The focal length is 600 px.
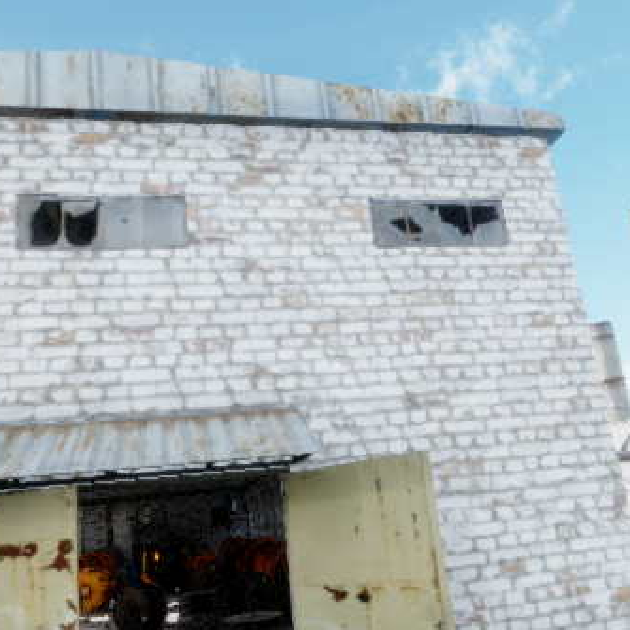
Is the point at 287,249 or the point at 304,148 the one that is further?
the point at 304,148

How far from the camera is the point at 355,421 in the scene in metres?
10.6

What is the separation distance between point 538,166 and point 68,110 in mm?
9469

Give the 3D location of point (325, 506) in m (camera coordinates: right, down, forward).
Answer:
(0.16, 3.04, 9.26)

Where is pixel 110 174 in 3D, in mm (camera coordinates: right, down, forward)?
(-3713, -2490, 11180)

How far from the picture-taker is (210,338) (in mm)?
10513

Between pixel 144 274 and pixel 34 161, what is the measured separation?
283cm

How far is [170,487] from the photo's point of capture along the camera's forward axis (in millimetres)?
60304

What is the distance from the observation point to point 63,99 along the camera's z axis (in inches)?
439

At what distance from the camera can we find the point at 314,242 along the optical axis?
38.1 feet

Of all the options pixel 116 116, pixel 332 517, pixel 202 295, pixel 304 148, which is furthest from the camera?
pixel 304 148

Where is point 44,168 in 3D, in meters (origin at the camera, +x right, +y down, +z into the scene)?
(-4.81, -2.54, 10.94)

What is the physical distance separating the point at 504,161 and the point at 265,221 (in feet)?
17.9

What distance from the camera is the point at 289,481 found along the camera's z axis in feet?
32.1

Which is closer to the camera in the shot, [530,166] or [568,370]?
[568,370]

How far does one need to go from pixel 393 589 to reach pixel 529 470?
13.2 ft

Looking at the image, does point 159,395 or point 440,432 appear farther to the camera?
point 440,432

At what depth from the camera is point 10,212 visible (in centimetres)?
1053

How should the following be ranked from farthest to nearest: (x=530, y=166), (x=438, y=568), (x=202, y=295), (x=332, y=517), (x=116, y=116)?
(x=530, y=166)
(x=116, y=116)
(x=202, y=295)
(x=332, y=517)
(x=438, y=568)

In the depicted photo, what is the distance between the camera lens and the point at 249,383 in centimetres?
1038

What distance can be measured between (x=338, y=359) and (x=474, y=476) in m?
3.23

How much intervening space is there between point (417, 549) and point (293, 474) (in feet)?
8.14

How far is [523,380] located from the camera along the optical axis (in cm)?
1157
